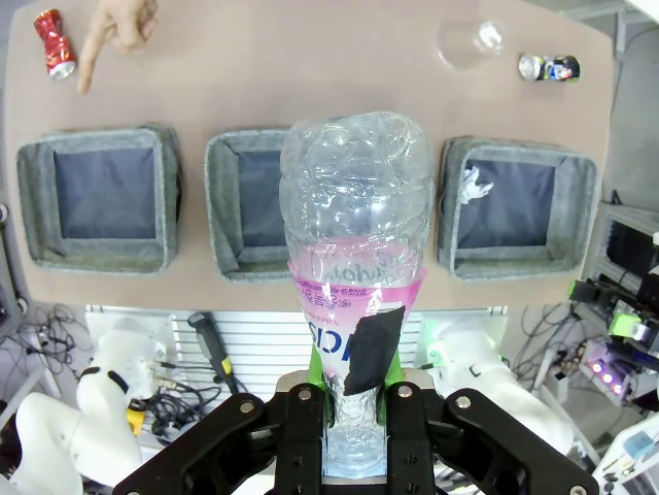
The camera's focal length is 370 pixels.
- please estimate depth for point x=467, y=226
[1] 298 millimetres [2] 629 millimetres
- 2
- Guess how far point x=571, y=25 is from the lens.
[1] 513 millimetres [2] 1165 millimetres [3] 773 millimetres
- 1
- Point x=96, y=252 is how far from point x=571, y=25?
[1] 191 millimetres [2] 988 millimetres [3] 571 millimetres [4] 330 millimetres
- 2
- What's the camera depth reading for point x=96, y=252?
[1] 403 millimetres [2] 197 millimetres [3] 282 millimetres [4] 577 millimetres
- 4
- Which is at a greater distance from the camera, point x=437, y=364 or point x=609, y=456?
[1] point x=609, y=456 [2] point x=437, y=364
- 1
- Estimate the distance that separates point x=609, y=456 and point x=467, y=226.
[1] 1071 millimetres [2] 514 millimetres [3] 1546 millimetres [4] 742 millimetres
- 3
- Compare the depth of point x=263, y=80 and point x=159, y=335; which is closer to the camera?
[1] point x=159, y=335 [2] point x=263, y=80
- 2
